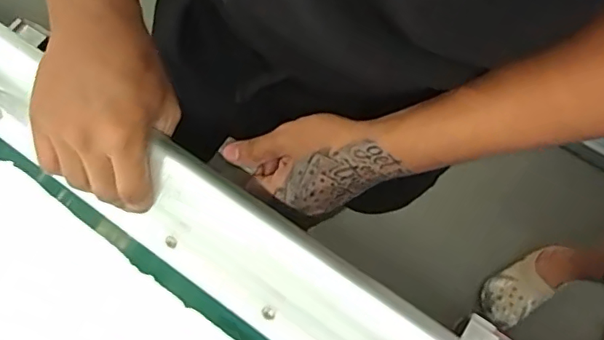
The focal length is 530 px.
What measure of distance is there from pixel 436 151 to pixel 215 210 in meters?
0.17

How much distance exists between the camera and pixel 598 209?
133.4 cm

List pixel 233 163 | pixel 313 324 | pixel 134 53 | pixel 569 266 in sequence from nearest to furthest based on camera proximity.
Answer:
pixel 134 53, pixel 313 324, pixel 233 163, pixel 569 266

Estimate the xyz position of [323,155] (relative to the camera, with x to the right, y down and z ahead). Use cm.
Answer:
(1.4, -1.1, 40.8)

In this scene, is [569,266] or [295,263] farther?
[569,266]

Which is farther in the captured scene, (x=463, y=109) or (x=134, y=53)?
(x=463, y=109)

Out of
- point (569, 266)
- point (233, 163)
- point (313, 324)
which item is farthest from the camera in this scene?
point (569, 266)

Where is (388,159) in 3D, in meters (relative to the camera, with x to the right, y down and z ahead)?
(0.062, -0.007, 0.405)

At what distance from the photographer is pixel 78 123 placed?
31.7 centimetres

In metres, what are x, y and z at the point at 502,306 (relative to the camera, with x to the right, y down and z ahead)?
(0.456, 0.317, 1.286)

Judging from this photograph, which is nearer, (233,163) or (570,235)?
(233,163)

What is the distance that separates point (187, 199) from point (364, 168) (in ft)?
0.45

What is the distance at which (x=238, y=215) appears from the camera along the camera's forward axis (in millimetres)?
365

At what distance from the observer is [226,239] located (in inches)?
14.78

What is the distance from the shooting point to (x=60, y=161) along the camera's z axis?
0.34 metres

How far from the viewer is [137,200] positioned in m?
0.35

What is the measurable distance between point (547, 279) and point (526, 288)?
0.05 meters

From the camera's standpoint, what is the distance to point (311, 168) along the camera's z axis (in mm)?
408

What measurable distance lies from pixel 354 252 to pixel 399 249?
0.379ft

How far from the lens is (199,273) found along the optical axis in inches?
15.90

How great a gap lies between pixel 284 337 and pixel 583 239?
111.8cm

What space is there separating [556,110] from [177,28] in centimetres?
31.0

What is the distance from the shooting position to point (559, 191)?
4.549 ft
